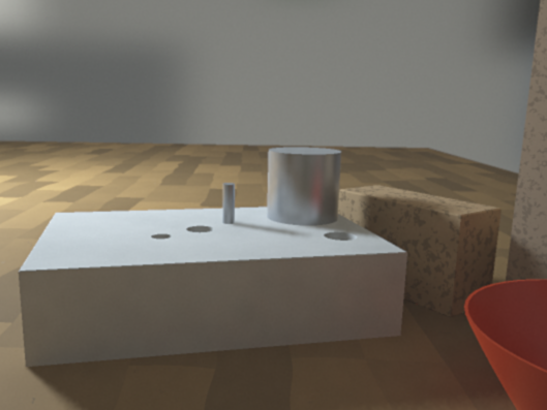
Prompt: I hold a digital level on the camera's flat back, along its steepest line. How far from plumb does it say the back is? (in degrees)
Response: 11

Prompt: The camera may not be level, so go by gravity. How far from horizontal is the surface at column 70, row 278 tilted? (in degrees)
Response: 90

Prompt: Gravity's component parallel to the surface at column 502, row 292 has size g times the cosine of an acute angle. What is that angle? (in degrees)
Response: 27

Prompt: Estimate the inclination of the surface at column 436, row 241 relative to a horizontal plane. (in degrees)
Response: 90

